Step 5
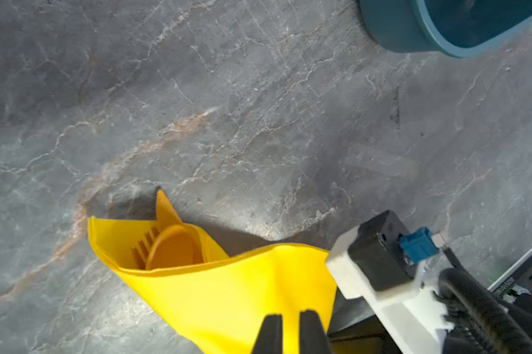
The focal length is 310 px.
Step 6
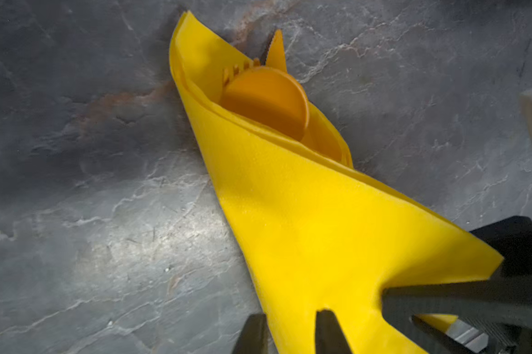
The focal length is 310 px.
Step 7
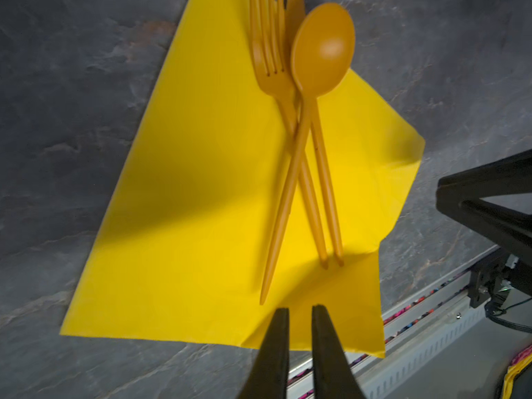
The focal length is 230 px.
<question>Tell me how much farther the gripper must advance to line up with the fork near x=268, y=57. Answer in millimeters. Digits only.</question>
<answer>87</answer>
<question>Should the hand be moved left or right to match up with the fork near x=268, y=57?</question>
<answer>left</answer>
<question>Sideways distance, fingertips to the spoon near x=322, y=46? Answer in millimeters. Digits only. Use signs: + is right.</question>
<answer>+17</answer>
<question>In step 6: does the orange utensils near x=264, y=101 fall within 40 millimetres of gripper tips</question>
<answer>nope</answer>
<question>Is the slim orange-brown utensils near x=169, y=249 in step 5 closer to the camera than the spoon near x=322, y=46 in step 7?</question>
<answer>nope</answer>
